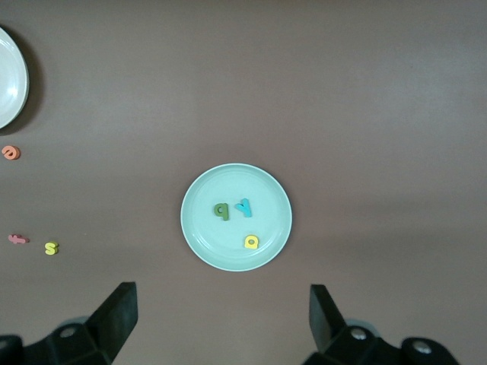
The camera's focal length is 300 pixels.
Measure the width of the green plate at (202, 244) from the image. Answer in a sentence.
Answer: For the green plate at (202, 244), the width is 20.1 centimeters.
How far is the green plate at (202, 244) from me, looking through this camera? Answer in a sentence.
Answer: The distance from the camera to the green plate at (202, 244) is 55.2 centimeters.
